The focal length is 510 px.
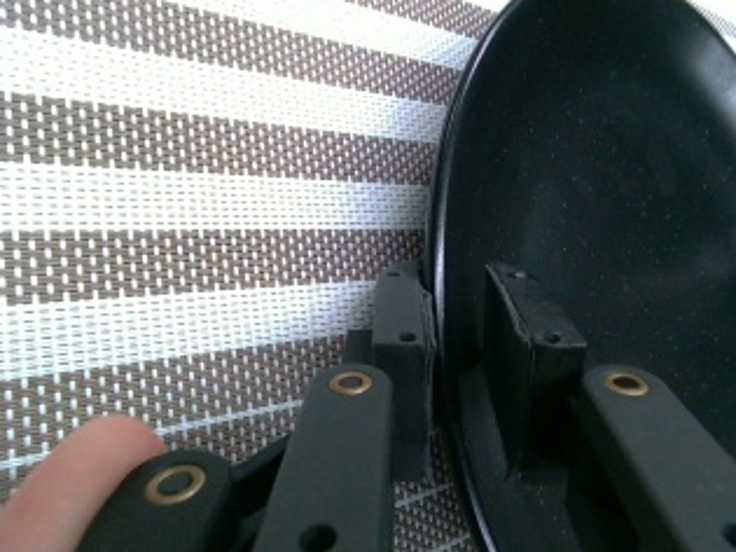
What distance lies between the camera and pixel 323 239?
0.109 meters

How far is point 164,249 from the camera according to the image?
9.2 cm

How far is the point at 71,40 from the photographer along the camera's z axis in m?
0.090

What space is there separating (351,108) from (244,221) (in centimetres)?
3.8

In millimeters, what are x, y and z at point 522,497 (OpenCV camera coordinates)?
(32, 45, 101)

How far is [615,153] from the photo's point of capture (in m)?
0.164

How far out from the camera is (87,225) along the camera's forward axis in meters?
0.087

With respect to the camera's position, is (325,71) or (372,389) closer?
(372,389)

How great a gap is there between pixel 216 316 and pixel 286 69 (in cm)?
5.5

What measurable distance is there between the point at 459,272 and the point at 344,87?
0.051 m

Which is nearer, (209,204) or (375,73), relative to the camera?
(209,204)

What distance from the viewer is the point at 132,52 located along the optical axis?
0.095 meters

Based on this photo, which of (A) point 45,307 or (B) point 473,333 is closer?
(A) point 45,307

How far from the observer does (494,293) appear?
0.304 feet

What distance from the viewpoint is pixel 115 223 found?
0.089m

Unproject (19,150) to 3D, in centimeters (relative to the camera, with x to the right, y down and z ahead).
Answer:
(-5.4, -2.0, 8.4)

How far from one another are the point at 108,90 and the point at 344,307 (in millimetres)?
58

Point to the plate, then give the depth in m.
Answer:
(639, 195), 0.168 m
